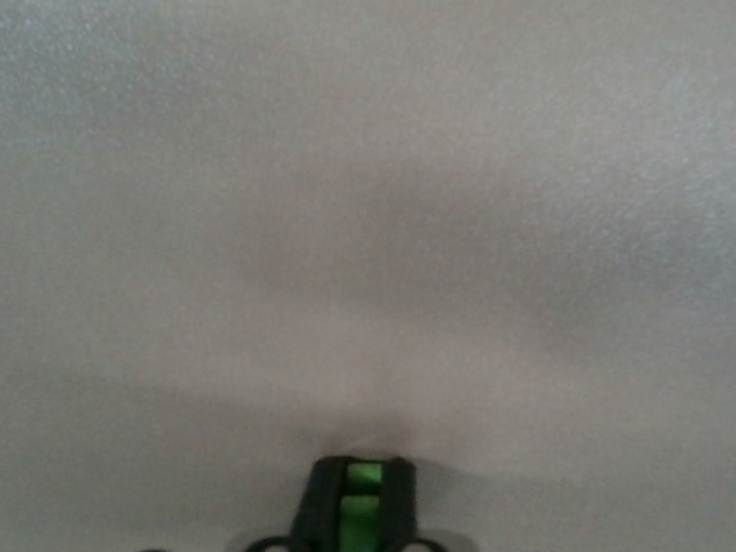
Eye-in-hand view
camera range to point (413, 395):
6 in
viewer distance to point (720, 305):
6 in
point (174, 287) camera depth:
6 in
